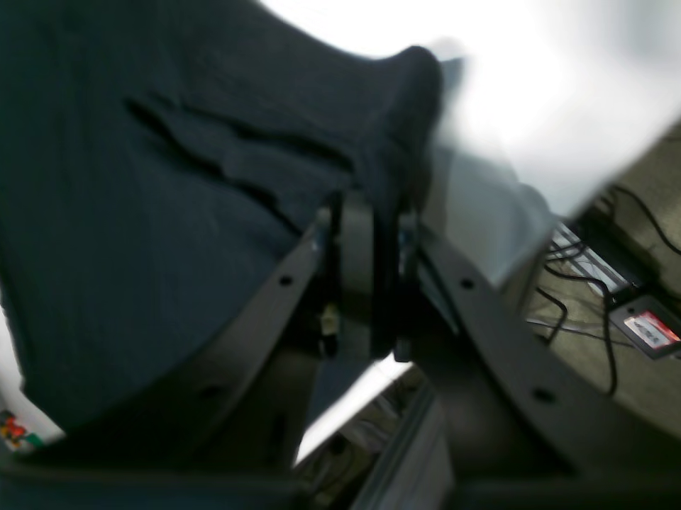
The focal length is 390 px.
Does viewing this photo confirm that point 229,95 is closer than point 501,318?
No

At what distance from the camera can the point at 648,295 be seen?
66.9cm

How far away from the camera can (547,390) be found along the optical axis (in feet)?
0.179

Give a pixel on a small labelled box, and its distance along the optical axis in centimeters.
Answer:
[651,327], 68.7 centimeters

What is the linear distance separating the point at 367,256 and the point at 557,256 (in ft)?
2.670

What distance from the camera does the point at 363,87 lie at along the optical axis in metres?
0.134

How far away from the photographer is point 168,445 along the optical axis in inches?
1.94

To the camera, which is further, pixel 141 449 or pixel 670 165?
pixel 670 165

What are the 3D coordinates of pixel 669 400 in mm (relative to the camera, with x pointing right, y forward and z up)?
(729, 795, -324)

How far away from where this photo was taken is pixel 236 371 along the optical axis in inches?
2.45

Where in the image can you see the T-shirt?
(132, 213)

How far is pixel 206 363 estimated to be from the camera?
64 mm

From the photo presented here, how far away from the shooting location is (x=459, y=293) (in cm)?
7.8

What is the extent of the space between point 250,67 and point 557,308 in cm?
89.0

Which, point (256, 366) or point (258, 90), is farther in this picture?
point (258, 90)

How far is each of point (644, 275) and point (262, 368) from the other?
855mm

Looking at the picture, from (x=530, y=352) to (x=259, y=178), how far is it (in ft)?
0.426

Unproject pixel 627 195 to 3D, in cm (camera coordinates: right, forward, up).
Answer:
(53.3, 67.6, 11.0)

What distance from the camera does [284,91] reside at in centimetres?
15.0
